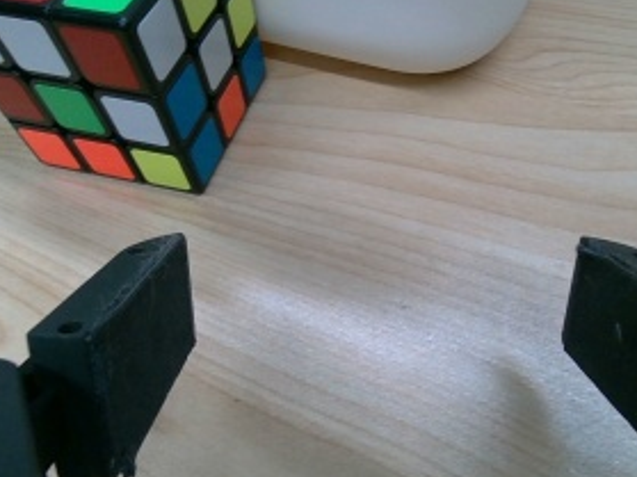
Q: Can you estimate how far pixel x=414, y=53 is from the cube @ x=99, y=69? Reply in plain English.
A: I get 89 mm.
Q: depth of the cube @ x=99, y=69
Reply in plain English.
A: 114 mm.
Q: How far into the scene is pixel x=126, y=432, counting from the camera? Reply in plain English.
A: The depth is 70 mm.
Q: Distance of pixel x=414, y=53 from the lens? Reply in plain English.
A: Around 151 mm.
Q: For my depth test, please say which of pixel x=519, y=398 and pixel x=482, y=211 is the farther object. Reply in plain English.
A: Pixel x=482, y=211, by depth.
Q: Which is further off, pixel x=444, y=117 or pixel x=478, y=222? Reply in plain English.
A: pixel x=444, y=117
